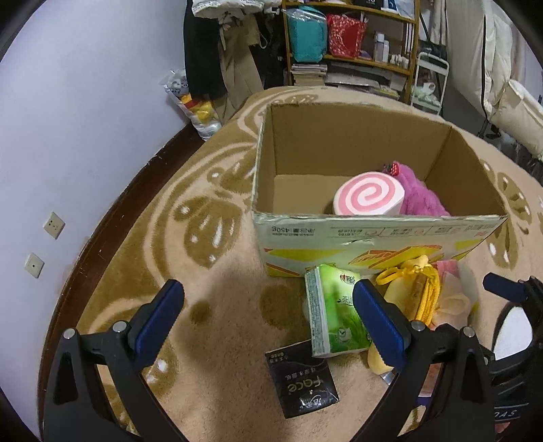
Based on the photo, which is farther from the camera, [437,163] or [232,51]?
[232,51]

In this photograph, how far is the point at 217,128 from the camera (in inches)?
42.89

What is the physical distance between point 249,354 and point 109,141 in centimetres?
102.2

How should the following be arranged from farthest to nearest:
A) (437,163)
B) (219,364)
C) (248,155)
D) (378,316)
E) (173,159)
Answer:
(173,159) > (248,155) > (437,163) > (219,364) > (378,316)

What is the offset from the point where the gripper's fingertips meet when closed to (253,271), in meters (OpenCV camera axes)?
(-0.015, 0.016, 0.082)

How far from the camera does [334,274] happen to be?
16.2 centimetres

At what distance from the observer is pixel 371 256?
0.510ft

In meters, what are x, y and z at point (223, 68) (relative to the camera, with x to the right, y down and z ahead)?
(-0.229, -0.782, 0.838)

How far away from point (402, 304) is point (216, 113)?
1.174m

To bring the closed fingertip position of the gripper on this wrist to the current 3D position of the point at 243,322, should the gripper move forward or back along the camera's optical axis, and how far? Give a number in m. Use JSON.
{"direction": "forward", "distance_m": 0.050}

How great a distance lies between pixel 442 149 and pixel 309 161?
197 mm

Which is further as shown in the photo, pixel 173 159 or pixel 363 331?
pixel 173 159

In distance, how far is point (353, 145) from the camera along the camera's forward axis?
22.7 cm

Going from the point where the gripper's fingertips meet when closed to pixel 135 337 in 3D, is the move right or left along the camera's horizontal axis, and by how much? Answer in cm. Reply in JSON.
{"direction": "left", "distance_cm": 4.9}

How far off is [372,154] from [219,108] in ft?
3.347

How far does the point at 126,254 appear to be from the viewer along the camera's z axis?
245mm

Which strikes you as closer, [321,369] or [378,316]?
[378,316]

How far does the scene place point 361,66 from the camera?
824mm

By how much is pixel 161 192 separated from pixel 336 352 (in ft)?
1.073

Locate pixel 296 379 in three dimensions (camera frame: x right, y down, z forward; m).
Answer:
(0.022, 0.123, 0.129)

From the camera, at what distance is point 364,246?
14.0 centimetres

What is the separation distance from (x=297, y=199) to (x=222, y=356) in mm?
193

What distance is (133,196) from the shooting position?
92.2 cm

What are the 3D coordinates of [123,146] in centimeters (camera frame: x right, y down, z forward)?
(-70.8, -36.5, 78.7)

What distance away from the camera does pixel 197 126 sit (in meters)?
1.079

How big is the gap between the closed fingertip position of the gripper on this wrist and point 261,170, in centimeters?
7.3

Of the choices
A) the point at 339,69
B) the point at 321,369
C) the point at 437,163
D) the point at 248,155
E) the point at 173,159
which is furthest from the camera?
the point at 173,159
